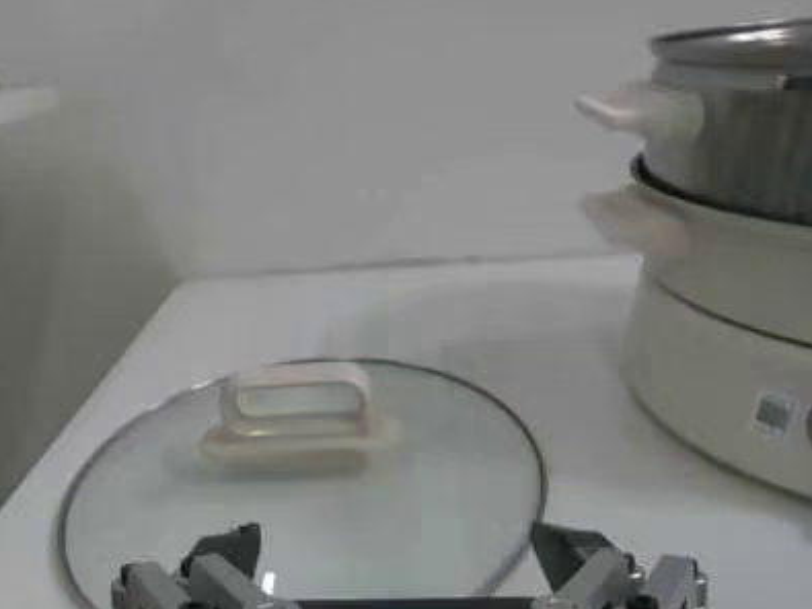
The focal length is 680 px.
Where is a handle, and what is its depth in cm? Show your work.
Pixel: (654, 112)
Edge pixels: (580, 112), (704, 112)
Apparent span = 704 - 580 = 124 px
Actual span: about 6.6 cm
Distance from the camera = focal length * actual span / apparent span = 680 * 6.6 / 124 = 36.2 cm
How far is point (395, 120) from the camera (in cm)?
65.9
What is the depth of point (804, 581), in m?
0.311
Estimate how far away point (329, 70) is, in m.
0.639
